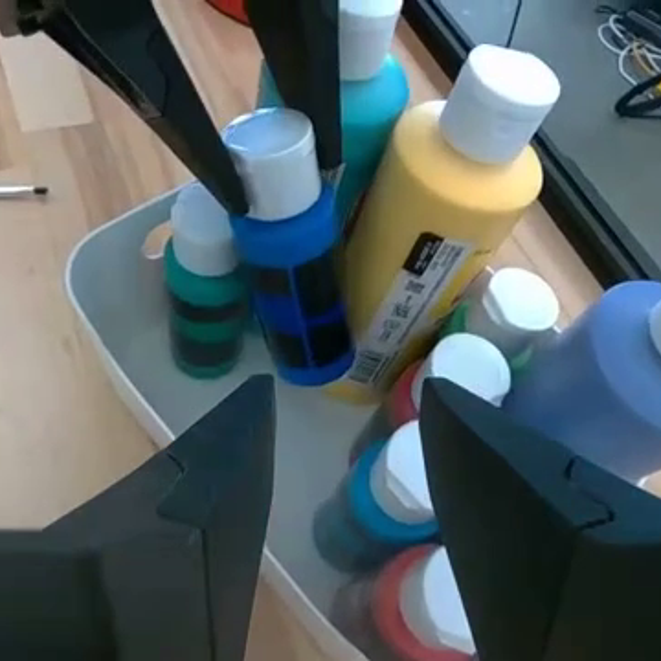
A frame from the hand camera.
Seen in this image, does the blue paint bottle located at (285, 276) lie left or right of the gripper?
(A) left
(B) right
(A) left
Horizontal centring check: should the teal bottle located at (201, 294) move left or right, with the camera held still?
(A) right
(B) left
(A) right
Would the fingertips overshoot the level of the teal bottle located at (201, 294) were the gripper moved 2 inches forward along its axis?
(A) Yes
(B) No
(B) No
